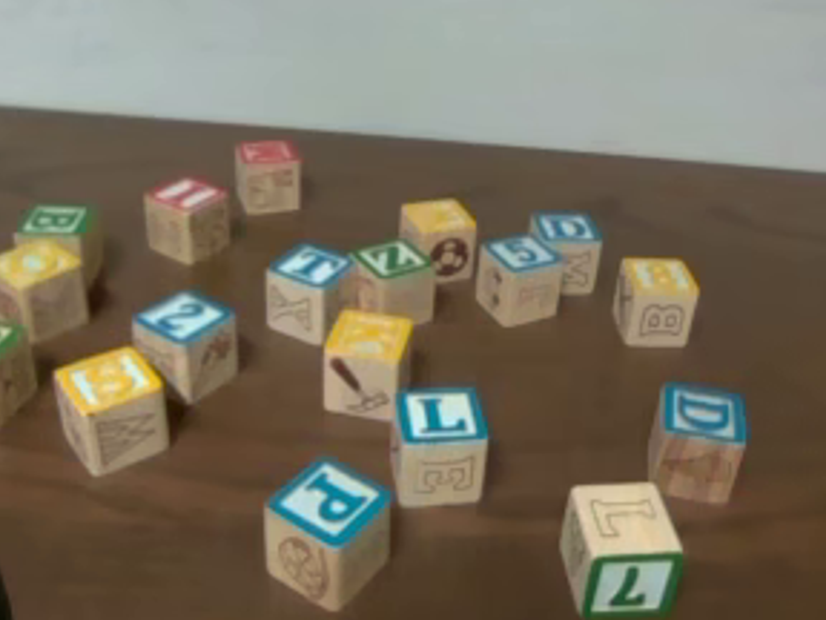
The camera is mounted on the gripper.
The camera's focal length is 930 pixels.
Is a gripper opening of 6 cm wide enough to fit around the blue-edged cube seen at column 434, row 449?
a. No b. Yes
b
Someone wants to drag the blue-edged cube seen at column 434, row 449 to the yellow-faced cube seen at column 110, row 388. Do they drag it right or left in the picture?
a. left b. right
a
in this photo, which way does the block seen at column 334, row 506 have to slide to end up at the yellow-faced cube seen at column 110, row 388: right or left?
a. right b. left
b
is the block seen at column 334, row 506 down or up from the yellow-faced cube seen at column 110, row 388 in the frame
a. down b. up
a
Is the 6 cm finger gap too small to fit the yellow-faced cube seen at column 110, row 388?
a. No b. Yes
a
Is the block seen at column 334, row 506 too wide for fingers limited to a 2.2 cm opening?
a. Yes b. No
a
